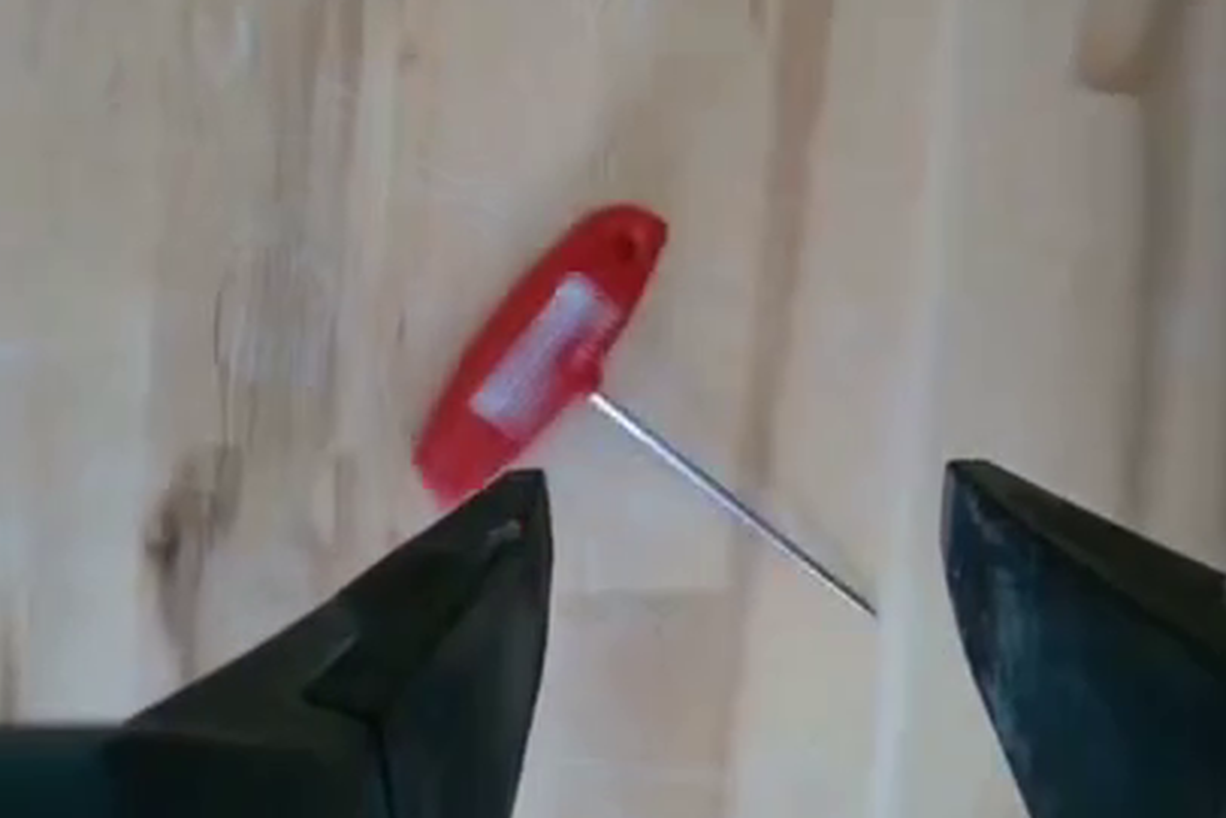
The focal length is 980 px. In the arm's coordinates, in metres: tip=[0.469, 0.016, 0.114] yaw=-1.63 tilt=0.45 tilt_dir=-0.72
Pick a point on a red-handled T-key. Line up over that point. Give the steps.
Red-handled T-key: pixel (539, 351)
Spot straight below the gripper: (549, 433)
Offset right in the image ≈ -0.003 m
Offset up in the image ≈ 0.019 m
Image right, in the arm's axes = (cos(yaw), sin(yaw)) = (cos(-1.63), sin(-1.63)) = (-0.059, -0.998)
Image up, in the arm's axes = (-sin(yaw), cos(yaw)) = (0.998, -0.059)
Move = offset right × image right + offset up × image up = -0.003 × (-0.059, -0.998) + 0.019 × (0.998, -0.059) = (0.019, 0.002) m
Target = tip + move = (0.469, 0.016) + (0.019, 0.002) = (0.488, 0.018) m
Distance to move = √(0.019² + 0.002²) = 0.019 m
Lined up already (within 0.02 m)? 0.019 < 0.02, so yes
